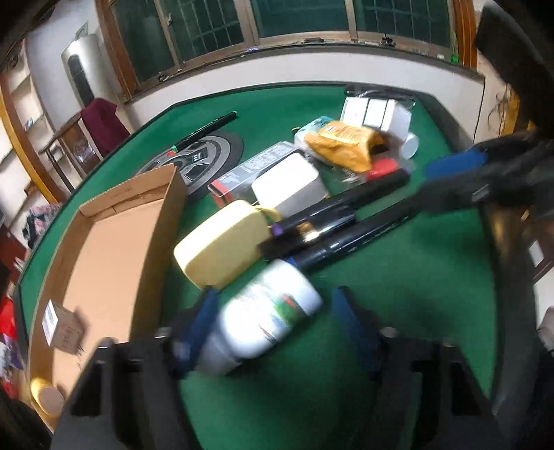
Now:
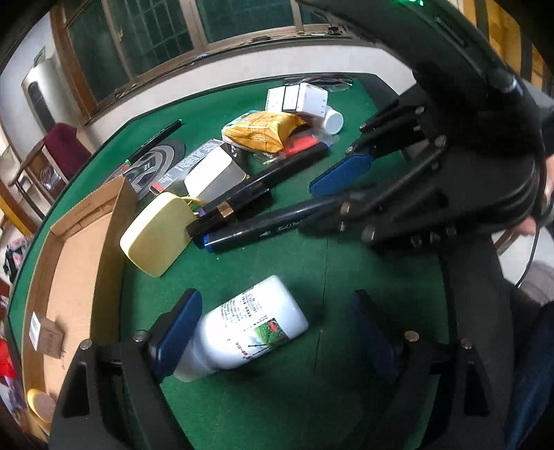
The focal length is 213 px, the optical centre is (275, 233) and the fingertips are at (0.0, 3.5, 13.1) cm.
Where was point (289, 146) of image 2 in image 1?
[372, 167]
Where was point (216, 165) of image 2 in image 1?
[298, 176]
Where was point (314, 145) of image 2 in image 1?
[396, 170]
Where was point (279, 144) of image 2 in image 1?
[366, 164]
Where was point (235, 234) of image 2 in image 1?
[317, 260]
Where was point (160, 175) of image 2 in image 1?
[216, 171]
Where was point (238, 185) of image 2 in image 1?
[319, 203]
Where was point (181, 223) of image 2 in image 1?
[253, 239]
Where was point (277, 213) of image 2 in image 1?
[363, 240]
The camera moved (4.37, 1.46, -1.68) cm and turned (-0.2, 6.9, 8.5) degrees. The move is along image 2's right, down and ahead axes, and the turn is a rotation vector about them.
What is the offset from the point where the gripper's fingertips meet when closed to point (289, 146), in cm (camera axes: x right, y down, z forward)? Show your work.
In image 1: (372, 167)
Lens distortion: too large to triangulate
Depth by eye ≈ 20.8 cm
Right of the camera ≈ 1.4 cm
Down from the camera ≈ -9.1 cm
Offset = (right, down, depth) − fingertips = (1.4, -9.1, 20.8) − (0.0, 3.5, 13.1) = (1.4, -12.6, 7.7) cm
Would closing now pinch that exact spot? no
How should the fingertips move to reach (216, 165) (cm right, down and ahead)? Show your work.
In image 1: (298, 176)
Lens distortion: too large to triangulate
Depth by eye ≈ 18.0 cm
Right of the camera ≈ -5.3 cm
Down from the camera ≈ -6.1 cm
Offset = (right, down, depth) − fingertips = (-5.3, -6.1, 18.0) − (0.0, 3.5, 13.1) = (-5.3, -9.6, 4.9) cm
Would closing now pinch that exact spot? no
